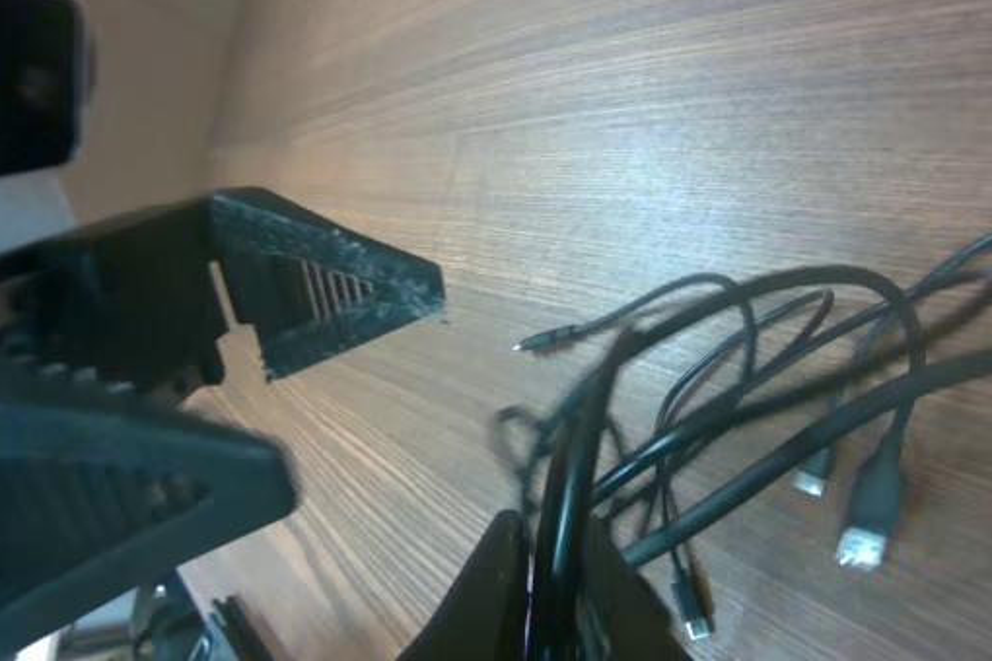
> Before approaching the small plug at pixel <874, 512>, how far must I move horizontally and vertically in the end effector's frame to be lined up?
right 4.5 inches; down 3.4 inches
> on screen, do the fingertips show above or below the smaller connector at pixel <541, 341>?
below
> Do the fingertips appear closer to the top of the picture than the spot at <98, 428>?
no
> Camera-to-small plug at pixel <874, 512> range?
approximately 8.7 inches
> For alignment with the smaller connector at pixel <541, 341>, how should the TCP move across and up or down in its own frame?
left 0.2 inches; down 3.6 inches
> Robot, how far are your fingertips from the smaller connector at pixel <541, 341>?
approximately 10.1 inches
